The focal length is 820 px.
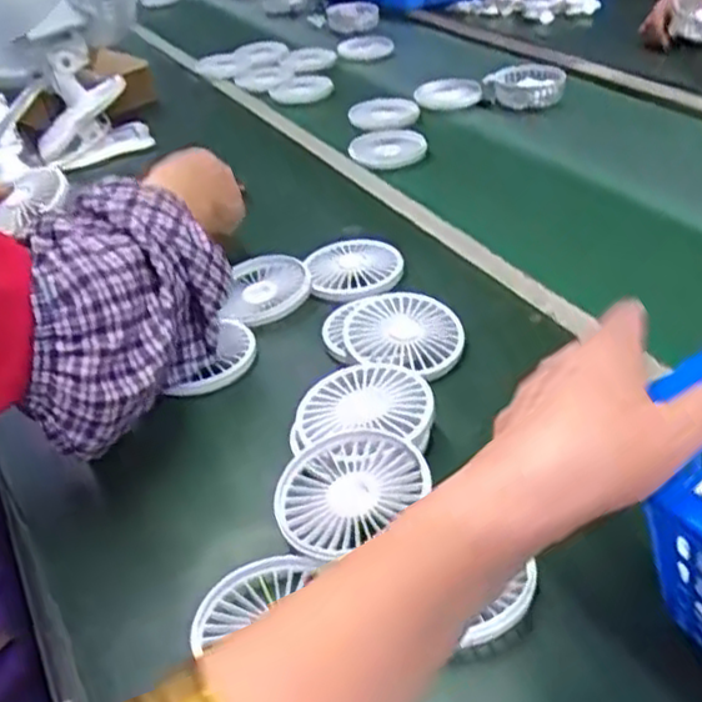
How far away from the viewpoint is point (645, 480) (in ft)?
0.976

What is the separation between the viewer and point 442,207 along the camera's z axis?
99.6 cm

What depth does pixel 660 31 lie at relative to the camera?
1213mm

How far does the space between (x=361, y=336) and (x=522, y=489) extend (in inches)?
13.89

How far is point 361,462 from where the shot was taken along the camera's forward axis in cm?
49.2

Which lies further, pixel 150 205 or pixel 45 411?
pixel 150 205

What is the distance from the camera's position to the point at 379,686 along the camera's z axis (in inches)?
11.27

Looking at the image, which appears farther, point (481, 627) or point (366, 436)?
point (366, 436)

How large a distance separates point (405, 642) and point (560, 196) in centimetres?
81.5

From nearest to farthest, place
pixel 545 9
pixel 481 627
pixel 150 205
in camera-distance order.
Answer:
pixel 481 627 → pixel 150 205 → pixel 545 9

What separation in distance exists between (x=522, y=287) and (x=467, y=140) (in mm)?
282

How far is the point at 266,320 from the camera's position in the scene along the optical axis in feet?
2.232

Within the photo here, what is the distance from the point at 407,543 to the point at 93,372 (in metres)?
0.255

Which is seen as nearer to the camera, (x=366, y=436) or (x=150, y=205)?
(x=366, y=436)

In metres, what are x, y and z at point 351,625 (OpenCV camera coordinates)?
(0.000, 0.093, 0.277)

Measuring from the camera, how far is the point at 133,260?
0.517 metres

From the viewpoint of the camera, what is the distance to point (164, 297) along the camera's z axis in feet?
1.703

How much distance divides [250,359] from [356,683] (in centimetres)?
38.0

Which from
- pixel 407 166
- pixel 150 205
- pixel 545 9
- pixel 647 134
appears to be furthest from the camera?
pixel 545 9

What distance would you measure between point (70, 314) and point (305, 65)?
92.9 centimetres

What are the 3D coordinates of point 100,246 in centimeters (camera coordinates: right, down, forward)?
(-14.8, -6.1, 49.6)

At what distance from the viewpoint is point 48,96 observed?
0.986 metres

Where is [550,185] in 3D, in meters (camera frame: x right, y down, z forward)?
(0.243, -0.201, 1.005)
